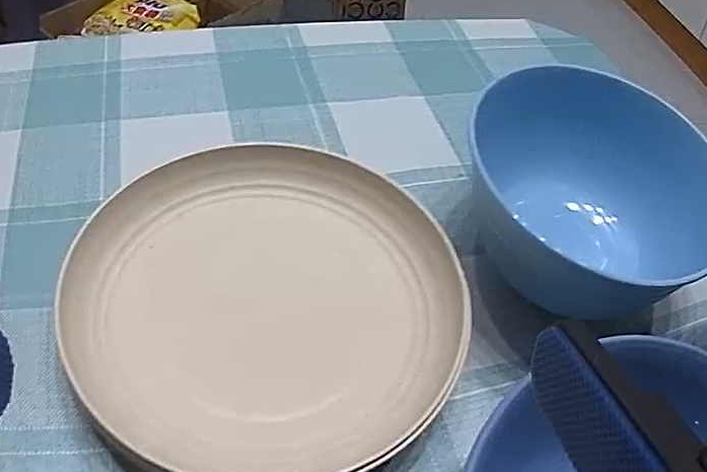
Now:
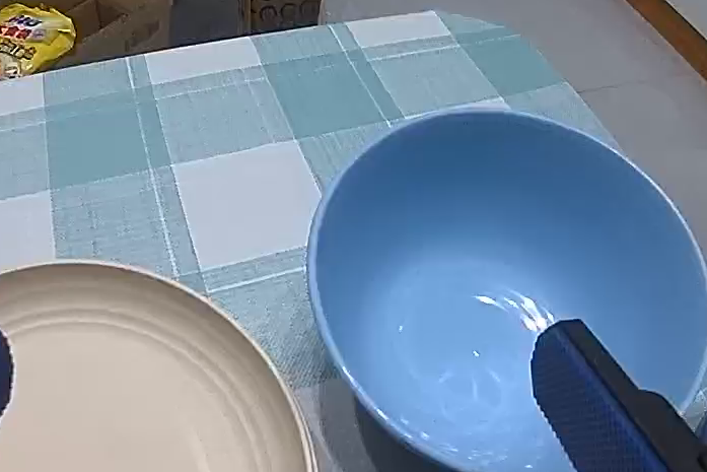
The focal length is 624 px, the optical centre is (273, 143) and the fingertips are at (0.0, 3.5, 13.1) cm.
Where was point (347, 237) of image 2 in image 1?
[485, 140]
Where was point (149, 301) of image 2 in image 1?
[328, 179]
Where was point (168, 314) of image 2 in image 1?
[347, 190]
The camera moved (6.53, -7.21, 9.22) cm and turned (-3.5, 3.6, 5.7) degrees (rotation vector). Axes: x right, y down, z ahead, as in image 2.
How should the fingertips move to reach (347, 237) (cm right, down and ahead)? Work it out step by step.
Match in image 1: (485, 140)
Lens distortion: small
Without the rotation = (485, 140) rotated by (3.5, -3.6, -5.7) degrees = (440, 83)
Parallax in y = 83 − 237 = -154 px
Pixels from centre = 83 − 143 = -60 px
Depth = (focal length × move down − pixels from centre × move ahead) ÷ parallax = (624 × (-7.21) − (-60) × 9.22) ÷ (-154) = (-4499.04 − (-553.2)) ÷ (-154) = -3945.84 ÷ (-154) = 25.6 cm
Right of the camera = (x − centre x) × depth ÷ focal length = (347 − 273) × 25.6 ÷ 624 = 3.0 cm
Down from the camera = (y − centre y) × depth ÷ focal length = (237 − 143) × 25.6 ÷ 624 = 3.9 cm
From the fingertips = (right, down, depth) − fingertips = (3.0, 3.9, 25.6) − (0.0, 3.5, 13.1) = (3.0, 0.4, 12.5) cm
Between the fingers? no
